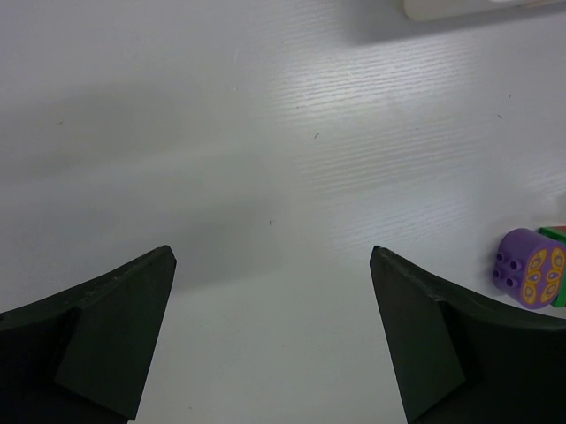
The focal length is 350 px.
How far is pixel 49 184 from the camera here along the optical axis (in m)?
0.237

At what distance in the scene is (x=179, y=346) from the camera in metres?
0.288

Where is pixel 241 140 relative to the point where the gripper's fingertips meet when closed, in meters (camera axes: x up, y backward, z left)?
(0.069, -0.098, 0.025)

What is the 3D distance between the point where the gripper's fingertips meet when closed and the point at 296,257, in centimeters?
13.3

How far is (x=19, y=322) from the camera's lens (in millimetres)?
71

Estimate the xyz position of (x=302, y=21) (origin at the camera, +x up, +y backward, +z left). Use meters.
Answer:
(0.128, -0.230, -0.011)

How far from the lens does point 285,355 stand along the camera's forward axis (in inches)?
12.05

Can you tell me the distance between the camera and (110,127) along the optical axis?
232 mm

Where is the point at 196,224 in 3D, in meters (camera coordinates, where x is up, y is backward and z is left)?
(-0.009, -0.260, 0.067)

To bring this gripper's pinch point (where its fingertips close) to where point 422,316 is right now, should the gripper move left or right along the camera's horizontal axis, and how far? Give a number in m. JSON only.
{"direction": "right", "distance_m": 0.044}

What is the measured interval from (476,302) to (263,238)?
198mm

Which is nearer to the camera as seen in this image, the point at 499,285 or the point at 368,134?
the point at 368,134

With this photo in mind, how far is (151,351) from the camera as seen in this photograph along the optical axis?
0.418 ft

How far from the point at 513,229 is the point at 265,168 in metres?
0.226

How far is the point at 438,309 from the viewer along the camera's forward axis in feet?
0.279

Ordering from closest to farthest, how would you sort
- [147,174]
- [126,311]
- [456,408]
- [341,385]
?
[456,408]
[126,311]
[147,174]
[341,385]

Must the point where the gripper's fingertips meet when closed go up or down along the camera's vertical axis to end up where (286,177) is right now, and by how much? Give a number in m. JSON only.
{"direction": "up", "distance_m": 0.045}

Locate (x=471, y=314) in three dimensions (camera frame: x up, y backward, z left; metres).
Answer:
(-0.022, -0.074, -0.040)

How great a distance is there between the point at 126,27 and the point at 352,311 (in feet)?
0.893

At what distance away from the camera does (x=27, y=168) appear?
232 millimetres

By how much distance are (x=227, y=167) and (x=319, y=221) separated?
83mm

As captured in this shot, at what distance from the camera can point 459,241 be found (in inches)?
11.76

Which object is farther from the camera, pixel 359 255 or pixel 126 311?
pixel 359 255

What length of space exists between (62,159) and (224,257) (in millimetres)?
131

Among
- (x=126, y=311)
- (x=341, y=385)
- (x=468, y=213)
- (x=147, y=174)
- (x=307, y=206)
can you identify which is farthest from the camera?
(x=341, y=385)

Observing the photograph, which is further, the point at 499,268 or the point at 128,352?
the point at 499,268

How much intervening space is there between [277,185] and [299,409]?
218mm
